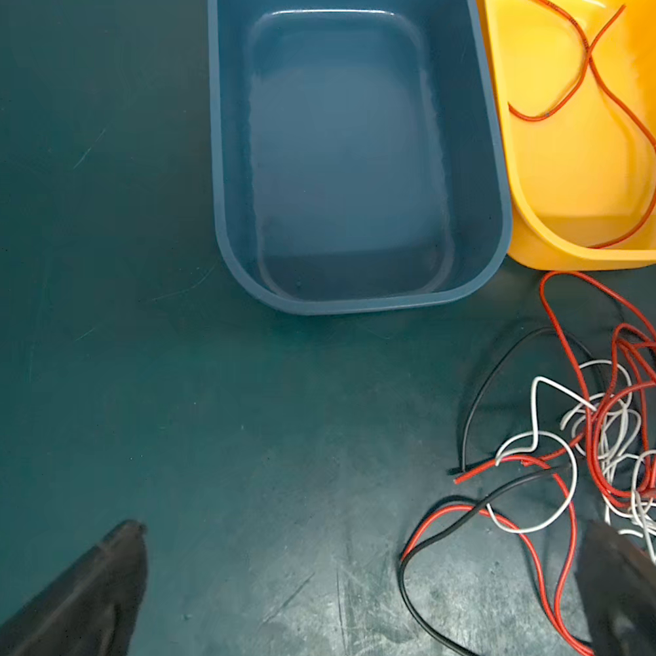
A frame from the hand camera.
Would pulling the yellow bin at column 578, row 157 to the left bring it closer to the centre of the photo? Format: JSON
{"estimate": "yes"}

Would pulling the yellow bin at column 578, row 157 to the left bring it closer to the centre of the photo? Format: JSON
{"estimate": "yes"}

